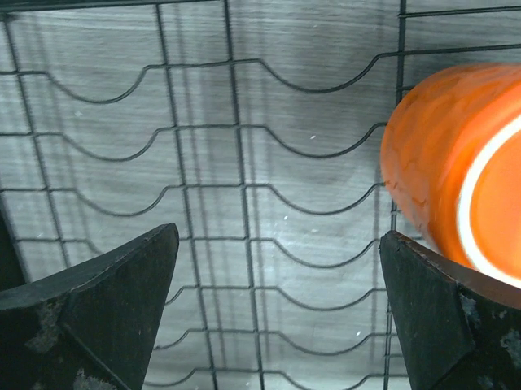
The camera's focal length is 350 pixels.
[request] Nudging the glossy orange ceramic mug @ (503, 158) sideways with fingers on its right side in the camera's view: toward the gripper or away from the gripper?
[reply] toward the gripper
[request] As seen from the camera, a string stretched from the gripper to the glossy orange ceramic mug @ (503, 158) would run in which direction, left or right?
[reply] right
